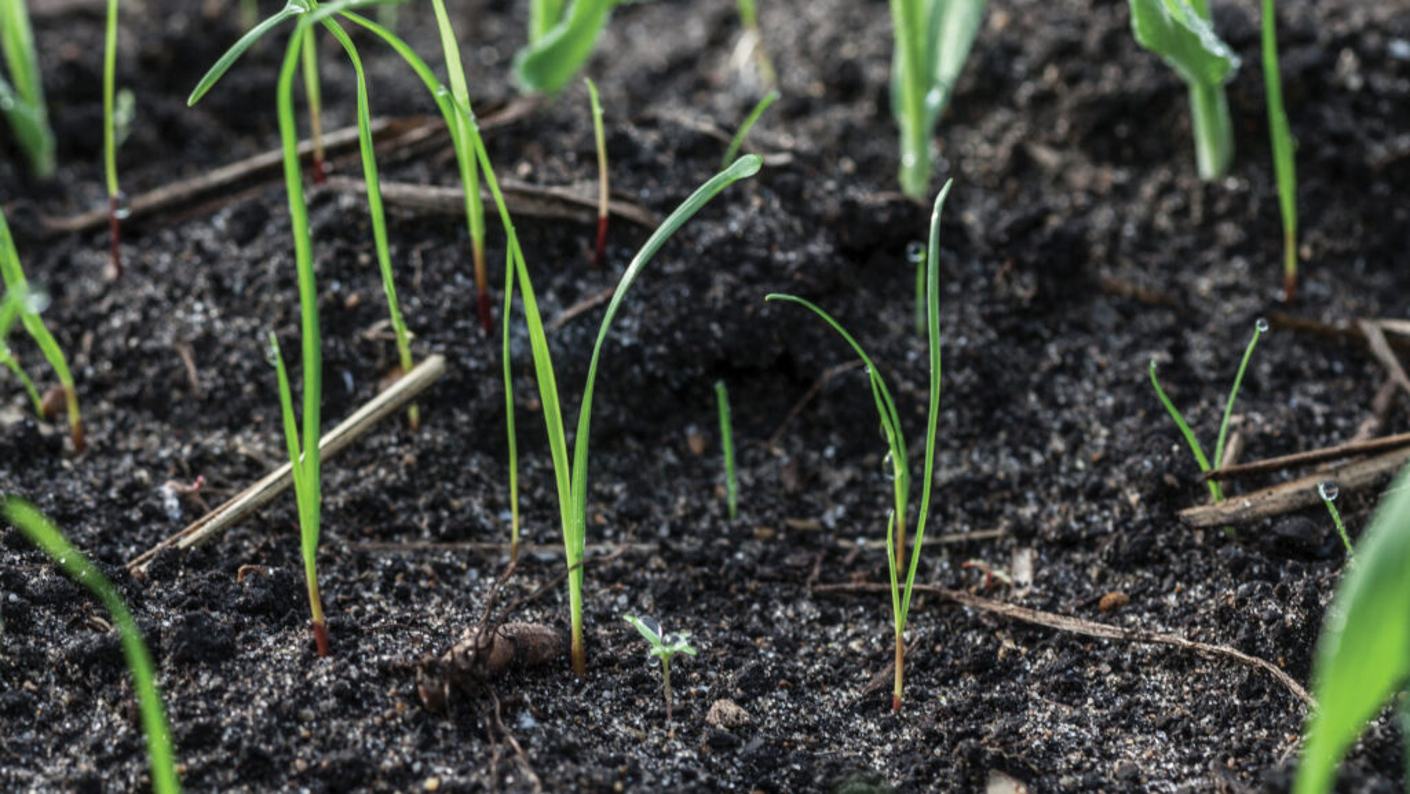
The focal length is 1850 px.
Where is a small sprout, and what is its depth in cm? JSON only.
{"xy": [1227, 412], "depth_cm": 22.5}
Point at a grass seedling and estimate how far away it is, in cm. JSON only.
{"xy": [897, 436], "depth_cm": 21.6}
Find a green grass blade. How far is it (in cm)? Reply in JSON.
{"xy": [1234, 391], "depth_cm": 21.7}
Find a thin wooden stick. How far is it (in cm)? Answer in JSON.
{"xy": [1084, 629], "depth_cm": 22.9}
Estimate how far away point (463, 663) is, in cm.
20.6
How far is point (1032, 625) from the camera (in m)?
0.233
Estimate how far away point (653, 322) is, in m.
0.262
